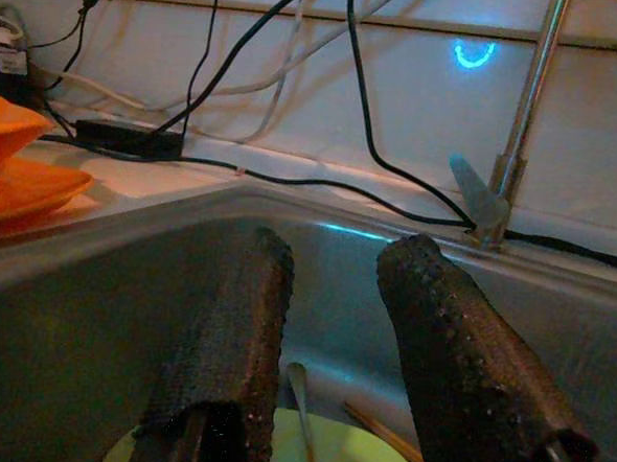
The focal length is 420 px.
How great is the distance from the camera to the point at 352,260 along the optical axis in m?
0.415

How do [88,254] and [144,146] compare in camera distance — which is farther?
[144,146]

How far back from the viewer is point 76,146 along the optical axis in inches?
20.93

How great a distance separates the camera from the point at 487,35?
16.13 inches

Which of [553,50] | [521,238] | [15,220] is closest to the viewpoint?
[15,220]

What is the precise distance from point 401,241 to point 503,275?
309 mm

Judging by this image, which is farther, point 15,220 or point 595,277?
point 595,277

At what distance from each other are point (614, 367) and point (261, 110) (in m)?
0.445

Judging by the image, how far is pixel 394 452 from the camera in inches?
14.22

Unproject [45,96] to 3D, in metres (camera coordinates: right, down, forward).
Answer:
(-0.413, -0.211, 0.650)

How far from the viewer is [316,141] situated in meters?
0.509

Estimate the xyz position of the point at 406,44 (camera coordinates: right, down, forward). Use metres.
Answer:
(0.104, -0.199, 0.439)

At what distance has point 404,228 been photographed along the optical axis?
1.375 feet

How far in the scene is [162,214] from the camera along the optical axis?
35.3 cm

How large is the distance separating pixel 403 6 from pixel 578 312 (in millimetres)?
333

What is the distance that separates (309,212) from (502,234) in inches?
7.41

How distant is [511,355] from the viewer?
0.063 meters

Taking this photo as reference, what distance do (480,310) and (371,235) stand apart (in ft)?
1.113

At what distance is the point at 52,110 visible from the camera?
63.4cm

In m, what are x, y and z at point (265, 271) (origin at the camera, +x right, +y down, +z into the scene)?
(-0.008, 0.008, 0.082)

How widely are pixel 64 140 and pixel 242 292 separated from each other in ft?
1.846

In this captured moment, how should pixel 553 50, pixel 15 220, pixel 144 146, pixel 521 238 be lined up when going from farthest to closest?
pixel 144 146
pixel 521 238
pixel 553 50
pixel 15 220
